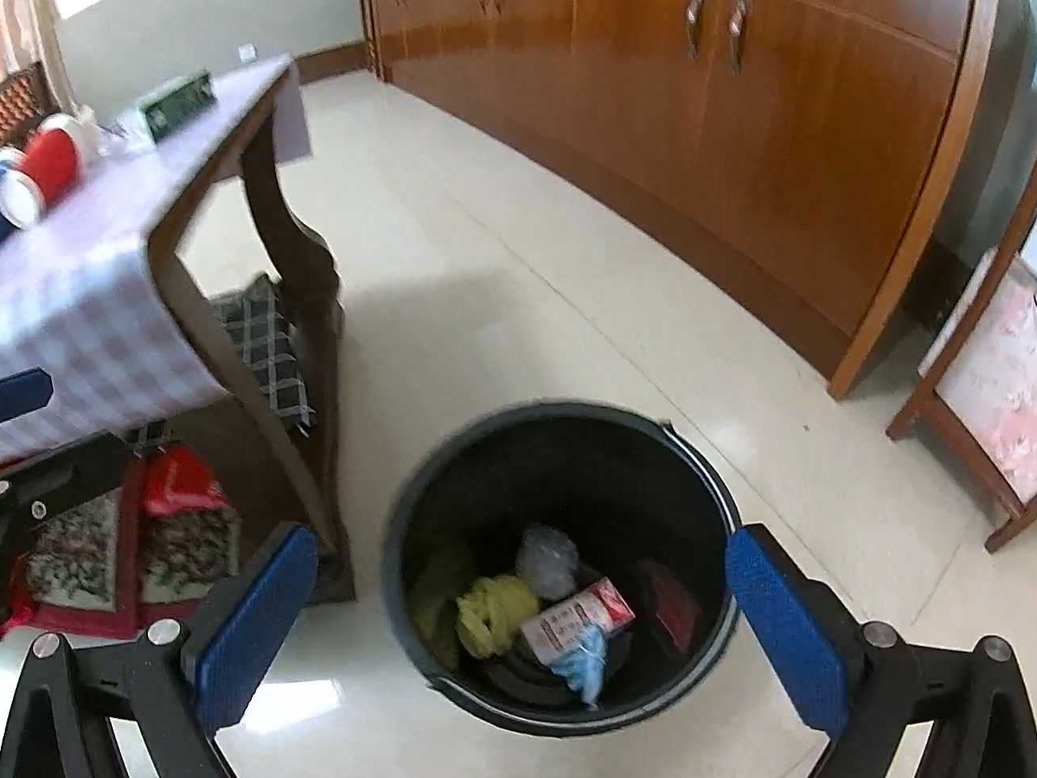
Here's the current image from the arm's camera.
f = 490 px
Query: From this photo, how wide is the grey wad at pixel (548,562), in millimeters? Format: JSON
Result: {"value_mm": 61}
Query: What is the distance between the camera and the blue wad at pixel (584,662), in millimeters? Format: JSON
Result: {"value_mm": 405}
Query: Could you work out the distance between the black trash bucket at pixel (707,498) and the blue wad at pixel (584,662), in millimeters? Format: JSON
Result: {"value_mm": 210}
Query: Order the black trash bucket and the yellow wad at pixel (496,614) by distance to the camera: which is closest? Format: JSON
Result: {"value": "black trash bucket"}
